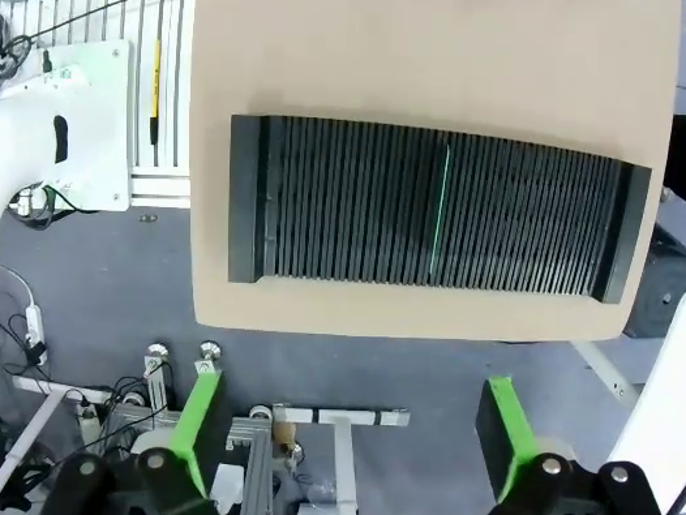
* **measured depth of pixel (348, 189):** 0.49 m
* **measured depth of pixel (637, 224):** 0.49 m
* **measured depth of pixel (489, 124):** 0.49 m
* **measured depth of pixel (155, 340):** 1.58 m
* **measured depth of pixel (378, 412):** 1.69 m
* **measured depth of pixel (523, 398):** 1.73 m
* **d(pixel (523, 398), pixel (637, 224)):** 1.43 m
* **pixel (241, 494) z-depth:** 1.39 m
